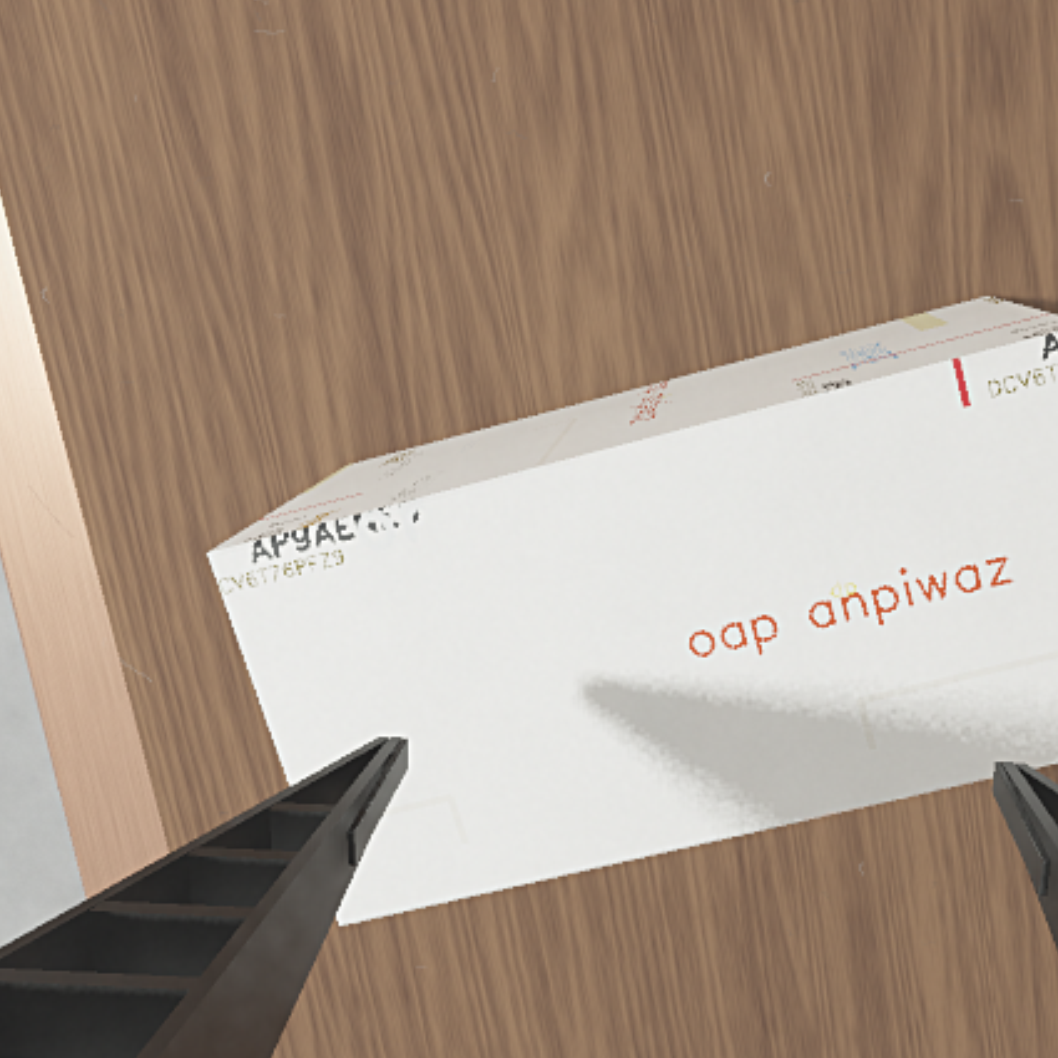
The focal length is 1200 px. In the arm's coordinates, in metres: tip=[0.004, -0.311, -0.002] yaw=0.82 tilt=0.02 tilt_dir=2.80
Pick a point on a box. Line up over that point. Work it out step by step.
Box: at (710, 603)
Going straight down, the gripper lands at: (704, 669)
Gap right in the picture ≈ 0.001 m
Gap up in the picture ≈ 0.011 m
Picture right, in the arm's axes = (cos(yaw), sin(yaw)) = (cos(0.82), sin(0.82)) = (0.682, 0.731)
Picture up, in the arm's axes = (-sin(yaw), cos(yaw)) = (-0.731, 0.682)
Move = gap right * picture right + gap up * picture up = 0.001 * (0.682, 0.731) + 0.011 * (-0.731, 0.682) = (-0.007, 0.008) m
Target = tip + move = (0.004, -0.311) + (-0.007, 0.008) = (-0.003, -0.303) m
Distance to move = sqrt((-0.007)^2 + 0.008^2) = 0.011 m
Lined up to begin with (within 0.02 m)? 0.011 < 0.02, so yes
